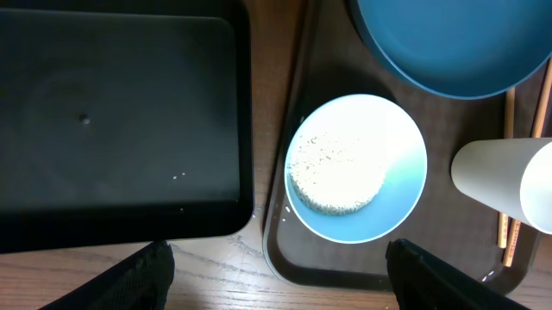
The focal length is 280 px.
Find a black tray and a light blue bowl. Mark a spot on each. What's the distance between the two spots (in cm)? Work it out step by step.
Black tray: pixel (127, 156), depth: about 23.9 cm
Light blue bowl: pixel (359, 227), depth: about 24.9 cm
Difference in the image plane: about 21.1 cm
Depth difference = 24.9 - 23.9 = 1.0 cm
Distance = sqrt(difference in the image plane^2 + depth difference^2) = sqrt(21.1^2 + 1.0^2) = 21.1 cm
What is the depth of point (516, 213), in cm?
21.7
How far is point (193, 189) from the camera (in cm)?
25.1
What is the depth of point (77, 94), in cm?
22.7
